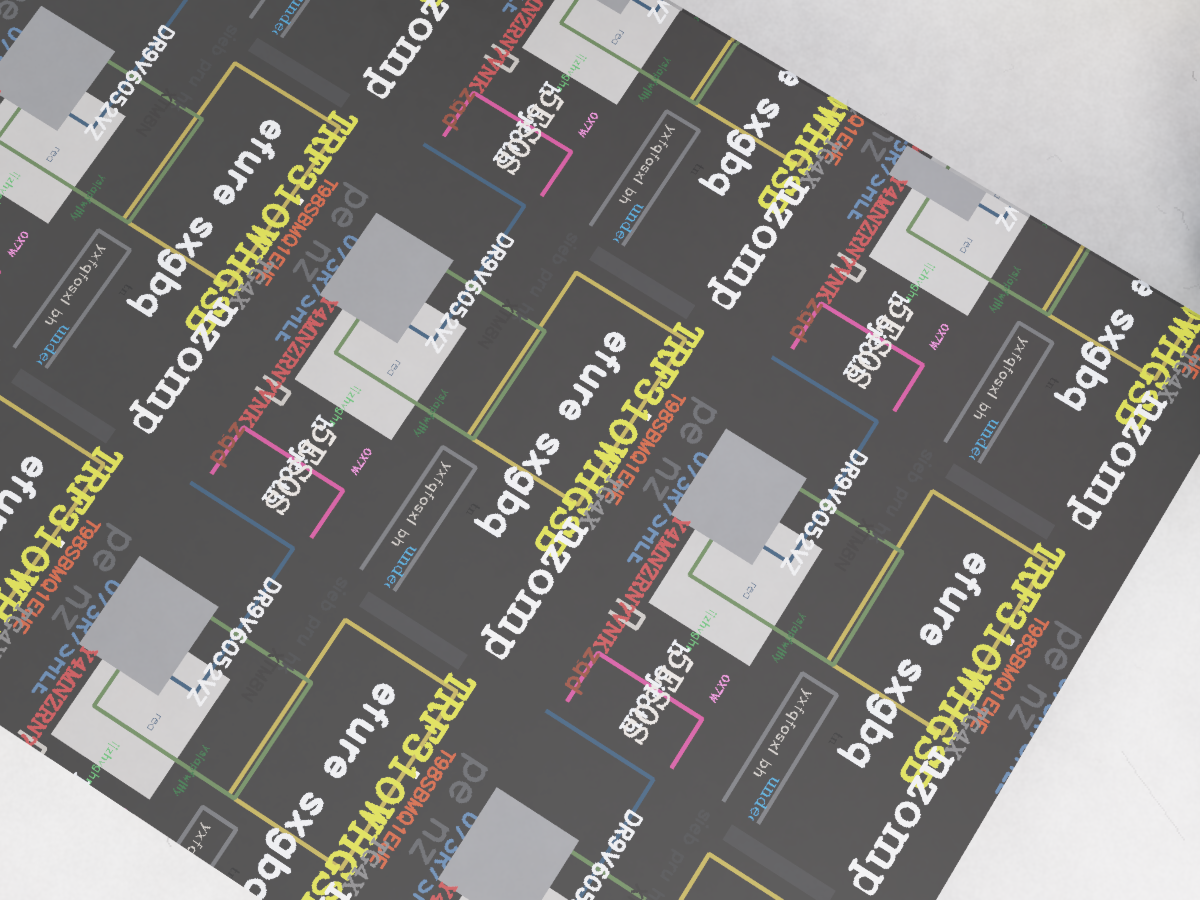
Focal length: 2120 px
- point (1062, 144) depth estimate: 374 millimeters
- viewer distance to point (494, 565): 331 millimeters
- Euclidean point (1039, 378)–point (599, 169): 78 millimeters
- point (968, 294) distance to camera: 340 millimeters
